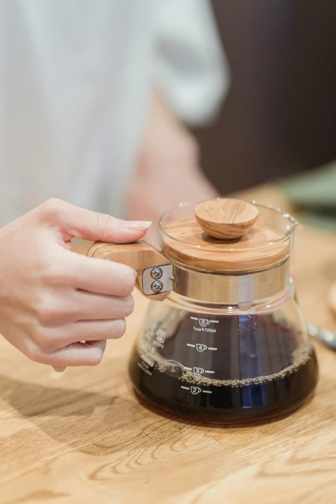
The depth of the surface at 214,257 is 0.57 m.
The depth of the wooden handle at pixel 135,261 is 0.57 m.
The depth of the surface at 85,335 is 0.56 m.
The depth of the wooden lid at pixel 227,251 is 0.57 m.
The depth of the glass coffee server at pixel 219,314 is 0.59 m.
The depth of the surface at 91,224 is 0.57 m.
